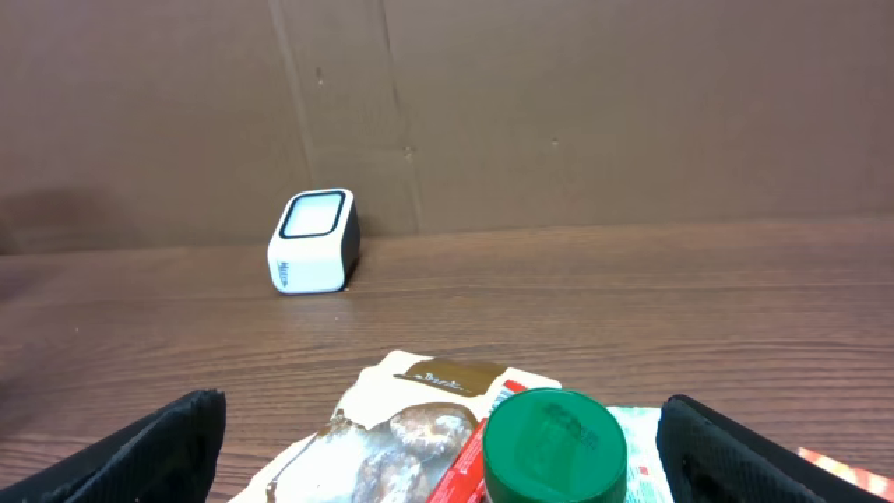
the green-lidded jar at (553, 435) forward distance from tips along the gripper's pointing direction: 8.3 centimetres.
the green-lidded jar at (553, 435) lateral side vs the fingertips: Right.
